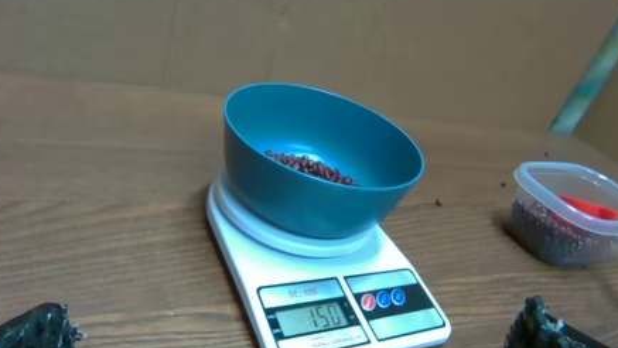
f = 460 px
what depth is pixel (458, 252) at I'd say 48.0 cm.
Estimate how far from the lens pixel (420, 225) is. 50.5 cm from the camera.
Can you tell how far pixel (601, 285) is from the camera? Maybe 51.4 cm.
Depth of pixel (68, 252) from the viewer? Depth: 32.3 cm.
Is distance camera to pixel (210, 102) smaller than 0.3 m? No
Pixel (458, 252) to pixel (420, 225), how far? About 4.9 cm, straight-line.
